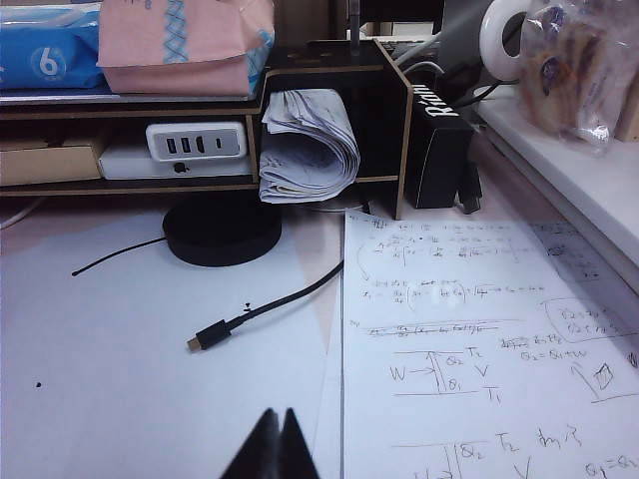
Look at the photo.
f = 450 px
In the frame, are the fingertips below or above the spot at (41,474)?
Above
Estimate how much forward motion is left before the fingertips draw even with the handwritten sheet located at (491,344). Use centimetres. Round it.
About 15 centimetres
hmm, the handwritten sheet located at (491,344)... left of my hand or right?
Right
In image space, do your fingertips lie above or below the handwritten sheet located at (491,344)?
Below
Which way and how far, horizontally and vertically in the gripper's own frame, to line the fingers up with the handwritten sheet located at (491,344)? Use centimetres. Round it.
11 centimetres to the right, then 13 centimetres down
